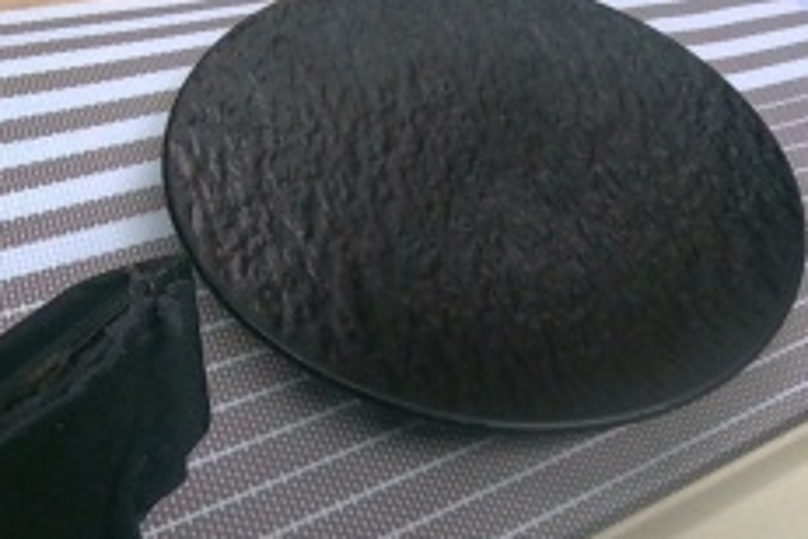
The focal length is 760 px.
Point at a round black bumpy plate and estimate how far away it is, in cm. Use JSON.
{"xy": [484, 190], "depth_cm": 25.8}
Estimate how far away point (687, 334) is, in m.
0.223
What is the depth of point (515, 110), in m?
0.286
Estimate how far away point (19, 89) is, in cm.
26.0
